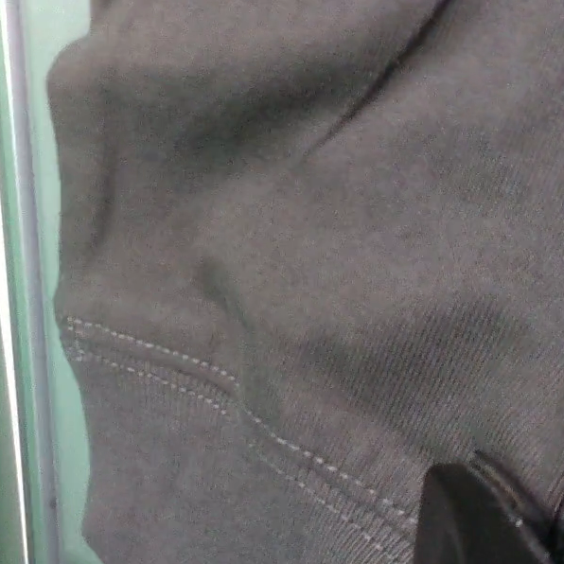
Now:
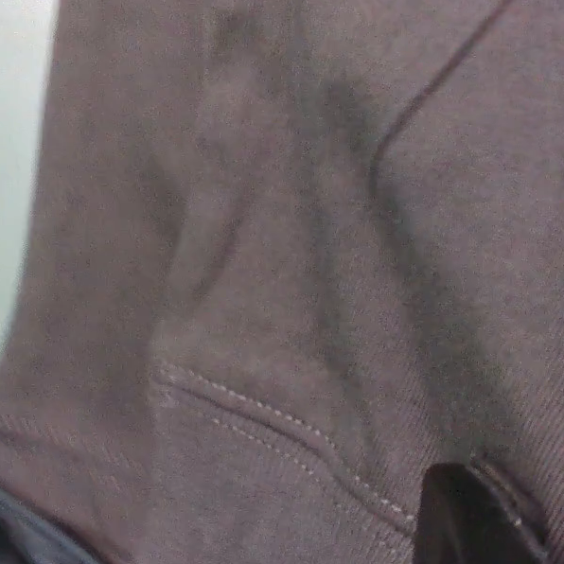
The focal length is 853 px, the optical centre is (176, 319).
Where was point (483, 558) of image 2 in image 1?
on the gripper
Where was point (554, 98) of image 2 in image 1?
out of view
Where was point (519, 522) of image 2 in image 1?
on the gripper
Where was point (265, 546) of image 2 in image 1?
out of view
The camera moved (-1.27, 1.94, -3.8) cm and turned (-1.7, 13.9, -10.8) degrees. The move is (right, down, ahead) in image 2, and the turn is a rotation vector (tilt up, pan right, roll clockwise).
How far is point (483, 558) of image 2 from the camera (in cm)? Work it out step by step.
Match in image 1: it moves with the camera, so can't triangulate
Depth ≈ 9.3 cm
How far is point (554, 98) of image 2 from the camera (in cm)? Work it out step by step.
Match in image 1: out of view, so can't triangulate
Depth ≈ 11.8 cm
